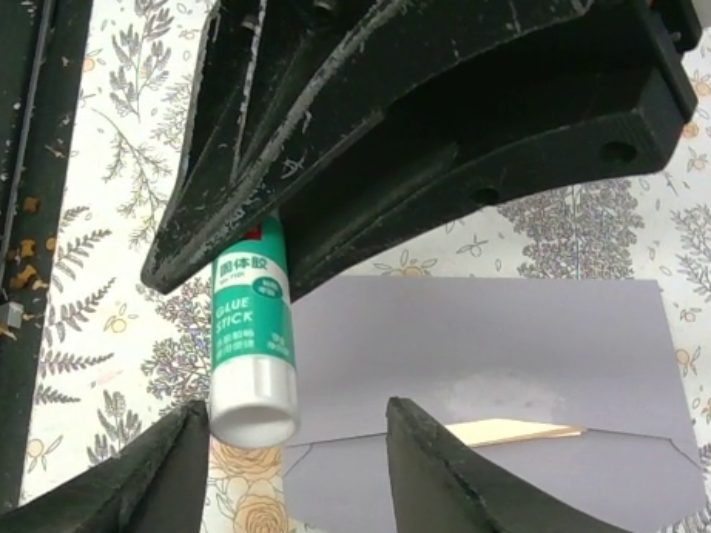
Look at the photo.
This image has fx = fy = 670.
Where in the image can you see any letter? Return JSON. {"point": [511, 433]}
